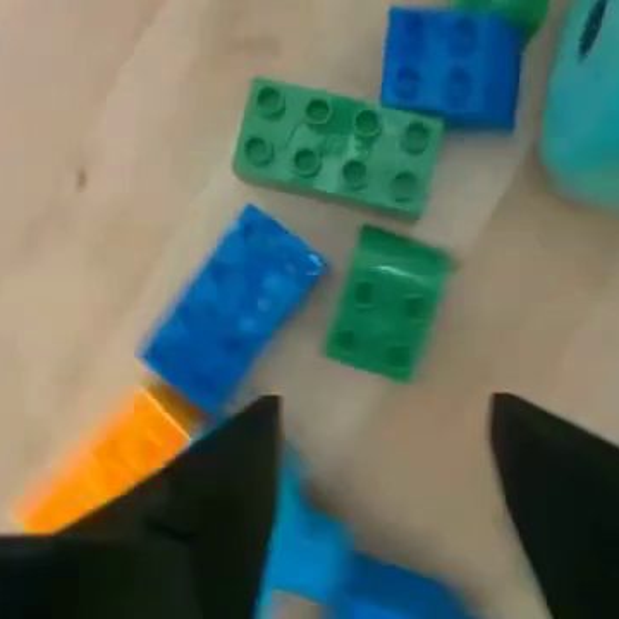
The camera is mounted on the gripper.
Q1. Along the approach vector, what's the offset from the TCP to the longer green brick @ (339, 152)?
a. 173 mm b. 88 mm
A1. b.

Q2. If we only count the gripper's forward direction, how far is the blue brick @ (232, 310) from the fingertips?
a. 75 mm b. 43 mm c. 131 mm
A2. a.

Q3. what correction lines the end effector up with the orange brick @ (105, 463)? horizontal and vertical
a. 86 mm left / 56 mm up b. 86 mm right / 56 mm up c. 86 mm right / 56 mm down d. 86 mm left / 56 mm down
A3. d.

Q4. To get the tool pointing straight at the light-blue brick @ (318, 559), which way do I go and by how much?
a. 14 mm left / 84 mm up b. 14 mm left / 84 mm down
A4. b.

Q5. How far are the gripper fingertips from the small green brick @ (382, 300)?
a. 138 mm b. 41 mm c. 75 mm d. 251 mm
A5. c.

